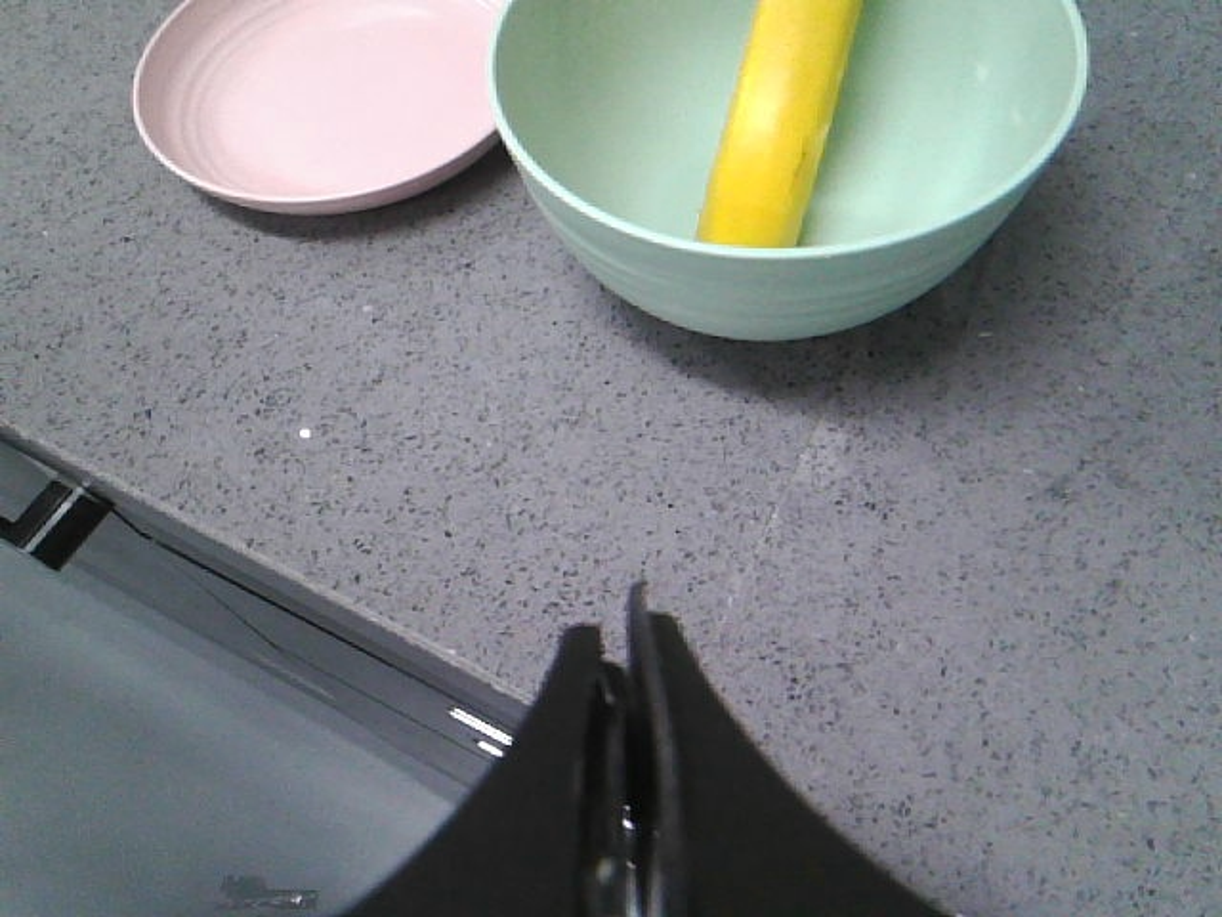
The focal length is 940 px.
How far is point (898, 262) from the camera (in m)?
0.278
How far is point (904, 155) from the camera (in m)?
0.386
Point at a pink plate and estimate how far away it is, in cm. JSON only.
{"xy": [291, 106], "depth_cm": 46.5}
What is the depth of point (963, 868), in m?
0.270
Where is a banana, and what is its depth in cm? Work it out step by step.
Pixel: (795, 58)
Opposite edges: (729, 105), (827, 132)
Size in pixels = sqrt((827 - 729)**2 + (132 - 105)**2) = 102 px
Physical size ~ 3.9 cm
Depth = focal length * physical size / size in pixels = 940 * 3.9 / 102 = 35.9 cm
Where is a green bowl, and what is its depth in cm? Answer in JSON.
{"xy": [961, 96], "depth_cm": 36.9}
